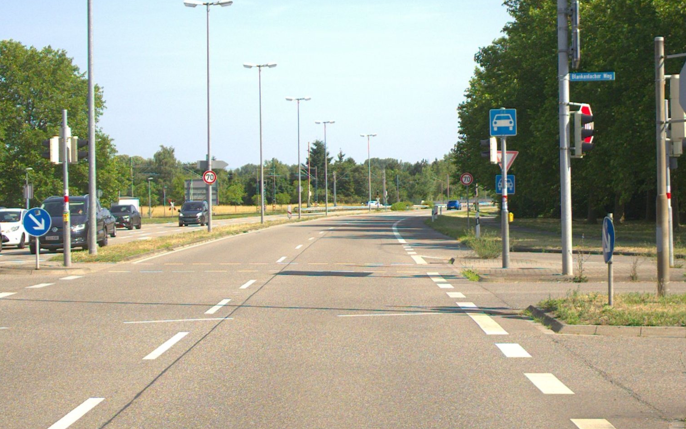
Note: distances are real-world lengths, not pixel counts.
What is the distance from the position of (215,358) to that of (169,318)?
4893 mm

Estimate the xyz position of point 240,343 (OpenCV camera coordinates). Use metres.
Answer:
(-1.12, 1.40, 16.98)

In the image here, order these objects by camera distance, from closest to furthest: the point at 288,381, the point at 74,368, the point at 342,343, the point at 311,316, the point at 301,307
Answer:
the point at 288,381 < the point at 74,368 < the point at 342,343 < the point at 311,316 < the point at 301,307

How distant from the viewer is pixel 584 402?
12.1 meters

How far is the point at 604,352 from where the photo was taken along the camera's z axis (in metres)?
16.0

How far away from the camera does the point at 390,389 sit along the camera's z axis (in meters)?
12.9

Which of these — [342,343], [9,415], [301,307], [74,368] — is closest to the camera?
[9,415]

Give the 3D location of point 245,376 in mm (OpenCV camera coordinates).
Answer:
(-858, 1421, 13672)

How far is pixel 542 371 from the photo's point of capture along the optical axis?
46.5 feet

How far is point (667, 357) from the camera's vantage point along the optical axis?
15.5m

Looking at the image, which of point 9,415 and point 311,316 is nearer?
point 9,415

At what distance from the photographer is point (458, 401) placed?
12.0 m

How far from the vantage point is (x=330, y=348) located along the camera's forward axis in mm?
16219

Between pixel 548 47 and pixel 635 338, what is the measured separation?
6232cm

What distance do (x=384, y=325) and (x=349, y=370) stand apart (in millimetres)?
4805

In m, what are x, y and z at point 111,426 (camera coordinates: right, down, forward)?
(-1.58, 1.44, 10.58)

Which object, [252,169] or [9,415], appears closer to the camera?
[9,415]

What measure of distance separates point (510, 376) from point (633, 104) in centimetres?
4984

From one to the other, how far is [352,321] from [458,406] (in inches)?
310

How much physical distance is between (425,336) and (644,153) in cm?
4635

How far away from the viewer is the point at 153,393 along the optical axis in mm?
12359

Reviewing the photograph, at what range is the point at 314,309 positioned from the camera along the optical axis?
72.2ft

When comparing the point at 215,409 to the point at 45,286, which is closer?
the point at 215,409
